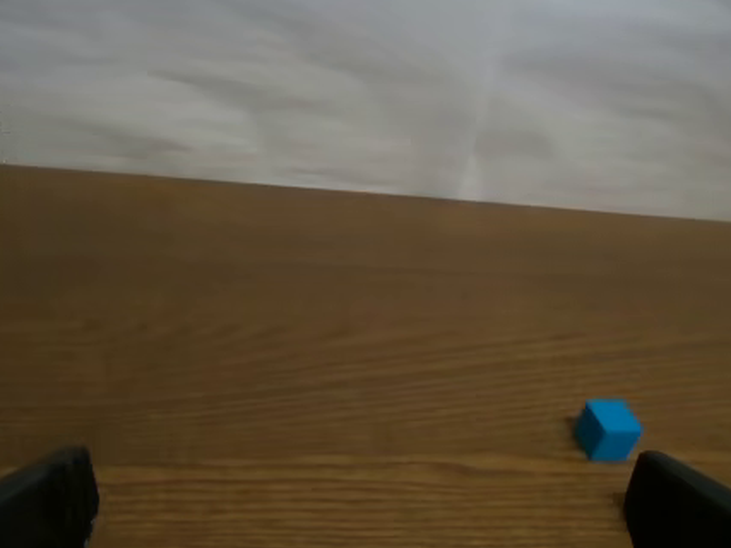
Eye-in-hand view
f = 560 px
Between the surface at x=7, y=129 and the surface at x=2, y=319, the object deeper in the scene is the surface at x=7, y=129.
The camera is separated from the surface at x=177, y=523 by 26.9 cm.
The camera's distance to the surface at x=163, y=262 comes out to 46.1 cm.
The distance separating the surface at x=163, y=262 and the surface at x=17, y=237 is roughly 12.5 cm.
